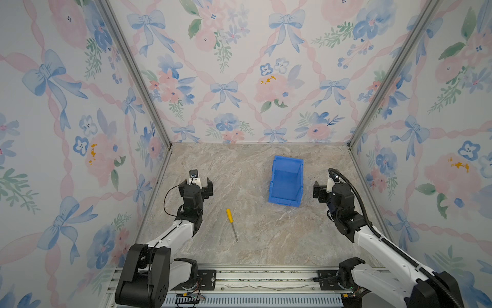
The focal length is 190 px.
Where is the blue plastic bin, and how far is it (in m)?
(287, 176), 1.064 m
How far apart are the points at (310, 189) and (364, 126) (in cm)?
49.7
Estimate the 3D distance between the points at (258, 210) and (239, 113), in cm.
54.5
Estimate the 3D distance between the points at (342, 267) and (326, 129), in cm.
77.3
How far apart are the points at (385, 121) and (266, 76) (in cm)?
63.3
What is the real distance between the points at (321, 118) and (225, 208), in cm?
74.8
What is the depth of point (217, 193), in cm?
100.6
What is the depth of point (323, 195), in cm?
75.5
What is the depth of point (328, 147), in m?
1.214
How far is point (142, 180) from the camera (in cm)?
98.2
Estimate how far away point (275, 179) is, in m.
1.058
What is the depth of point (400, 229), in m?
0.868
